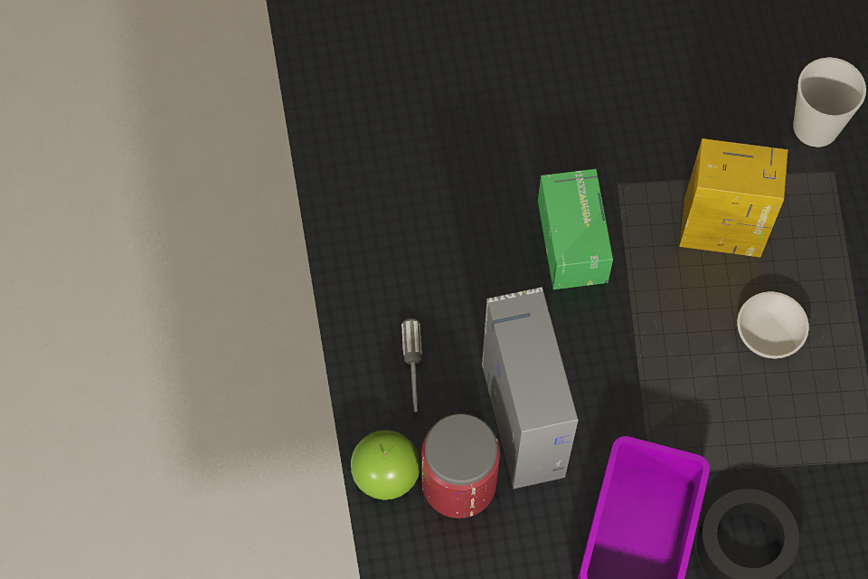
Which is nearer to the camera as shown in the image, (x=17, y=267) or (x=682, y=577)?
(x=682, y=577)

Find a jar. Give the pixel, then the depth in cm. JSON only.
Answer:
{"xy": [459, 465], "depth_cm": 209.1}

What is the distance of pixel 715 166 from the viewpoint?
219.8 cm

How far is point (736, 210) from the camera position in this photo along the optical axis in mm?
2226

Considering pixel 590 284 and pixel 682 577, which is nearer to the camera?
pixel 682 577

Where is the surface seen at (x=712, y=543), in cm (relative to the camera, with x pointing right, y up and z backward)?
(31.4, -28.5, -215.1)

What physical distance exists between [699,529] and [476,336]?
0.35m

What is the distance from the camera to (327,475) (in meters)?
3.22

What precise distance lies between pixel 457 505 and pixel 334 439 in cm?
110.4

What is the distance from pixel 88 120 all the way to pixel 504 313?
159.4 cm

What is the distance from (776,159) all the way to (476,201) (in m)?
0.38

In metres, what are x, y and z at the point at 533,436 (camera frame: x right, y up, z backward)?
(0.107, -0.158, -2.054)

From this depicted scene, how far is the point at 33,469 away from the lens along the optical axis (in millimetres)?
3219

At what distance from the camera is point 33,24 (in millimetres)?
3548

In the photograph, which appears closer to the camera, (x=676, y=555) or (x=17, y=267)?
(x=676, y=555)

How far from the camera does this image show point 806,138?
238.2cm

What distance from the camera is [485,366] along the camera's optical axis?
2.25 metres

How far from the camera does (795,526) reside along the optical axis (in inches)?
85.00
